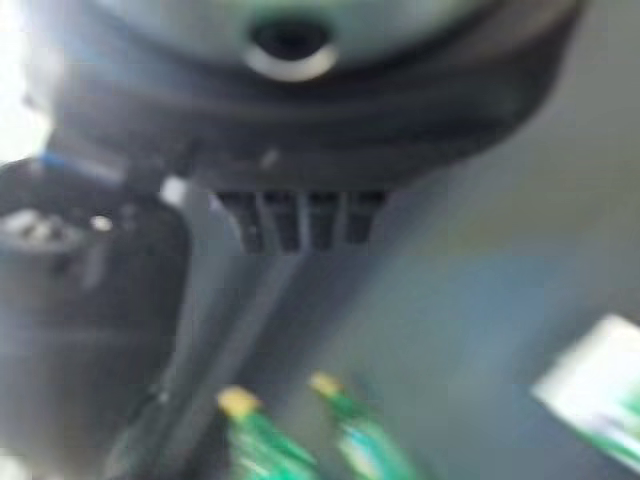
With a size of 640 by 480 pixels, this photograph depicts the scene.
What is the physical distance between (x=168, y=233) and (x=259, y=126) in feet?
0.105

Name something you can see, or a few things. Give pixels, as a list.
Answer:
- green can (600, 401)

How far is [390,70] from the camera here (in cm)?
5.0

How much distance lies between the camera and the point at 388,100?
0.166 feet

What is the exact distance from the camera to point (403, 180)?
5.4 centimetres

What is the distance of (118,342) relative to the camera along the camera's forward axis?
0.204 feet

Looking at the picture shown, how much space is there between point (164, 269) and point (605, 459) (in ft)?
1.042

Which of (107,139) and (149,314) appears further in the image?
(149,314)

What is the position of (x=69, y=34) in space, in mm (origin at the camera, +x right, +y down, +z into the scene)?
(-28, -24, 33)

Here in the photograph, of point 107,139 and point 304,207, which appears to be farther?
point 304,207

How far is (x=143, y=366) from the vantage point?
0.232 ft

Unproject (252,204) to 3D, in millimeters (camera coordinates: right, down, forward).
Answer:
(-18, -12, 80)

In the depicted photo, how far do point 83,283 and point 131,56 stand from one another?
3.9 cm

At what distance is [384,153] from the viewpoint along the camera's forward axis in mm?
52

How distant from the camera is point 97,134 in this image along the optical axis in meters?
0.041

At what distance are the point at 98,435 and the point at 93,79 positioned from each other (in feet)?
0.226

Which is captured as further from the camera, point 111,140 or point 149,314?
point 149,314

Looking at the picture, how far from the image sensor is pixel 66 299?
5.4 centimetres
